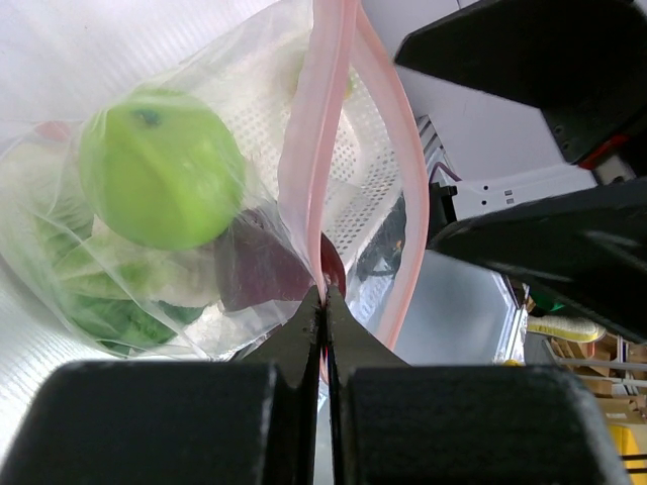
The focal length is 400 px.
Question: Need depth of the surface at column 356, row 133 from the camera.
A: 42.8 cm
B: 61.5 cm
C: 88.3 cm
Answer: B

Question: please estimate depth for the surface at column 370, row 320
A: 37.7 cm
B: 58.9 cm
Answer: B

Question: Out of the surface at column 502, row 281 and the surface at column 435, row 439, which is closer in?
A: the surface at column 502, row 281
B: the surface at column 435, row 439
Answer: B

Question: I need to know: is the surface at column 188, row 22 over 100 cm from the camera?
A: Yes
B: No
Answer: B

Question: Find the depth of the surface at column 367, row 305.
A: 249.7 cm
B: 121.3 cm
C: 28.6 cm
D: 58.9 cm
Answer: D

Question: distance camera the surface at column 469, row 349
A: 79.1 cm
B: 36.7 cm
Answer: A

